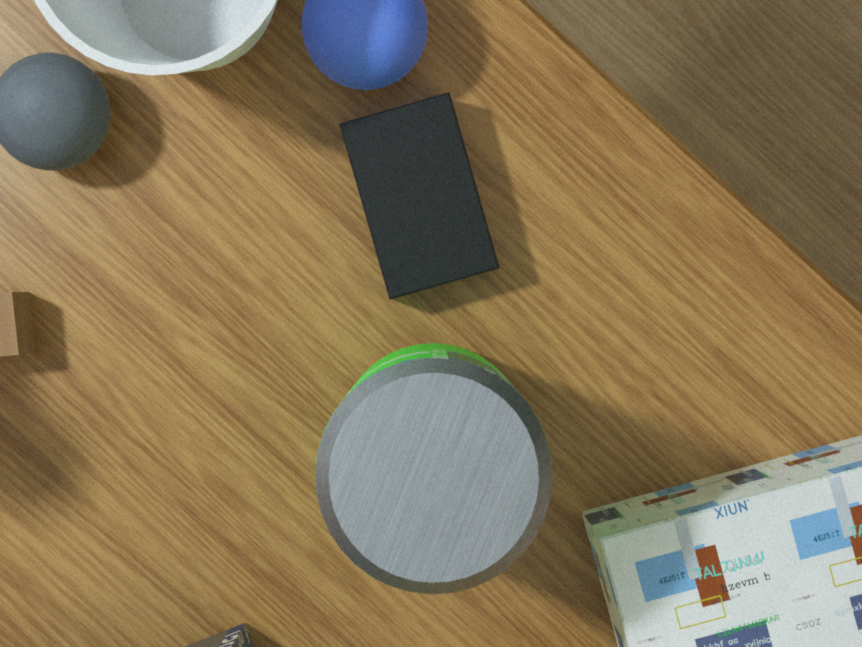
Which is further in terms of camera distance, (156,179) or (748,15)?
(748,15)

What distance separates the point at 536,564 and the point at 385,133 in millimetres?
161

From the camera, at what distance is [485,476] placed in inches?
16.71

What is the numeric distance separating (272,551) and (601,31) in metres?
0.992

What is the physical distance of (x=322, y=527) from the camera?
54.7 centimetres

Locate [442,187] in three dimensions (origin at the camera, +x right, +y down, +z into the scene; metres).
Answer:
(0.004, -0.046, 0.524)

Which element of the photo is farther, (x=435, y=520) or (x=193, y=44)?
(x=193, y=44)

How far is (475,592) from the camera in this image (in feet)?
1.797

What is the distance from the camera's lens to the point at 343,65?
509 mm

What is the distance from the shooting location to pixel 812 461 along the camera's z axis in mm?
521

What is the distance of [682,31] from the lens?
4.752ft

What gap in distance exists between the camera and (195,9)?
21.23 inches

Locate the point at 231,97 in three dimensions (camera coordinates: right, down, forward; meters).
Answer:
(-0.070, -0.080, 0.544)

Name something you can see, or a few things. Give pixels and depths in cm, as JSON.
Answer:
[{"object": "ball", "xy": [52, 111], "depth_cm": 50.5}]

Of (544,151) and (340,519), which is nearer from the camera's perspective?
(340,519)

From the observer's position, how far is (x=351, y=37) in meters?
0.502

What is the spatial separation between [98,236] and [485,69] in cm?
14.9

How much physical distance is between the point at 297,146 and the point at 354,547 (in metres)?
0.174
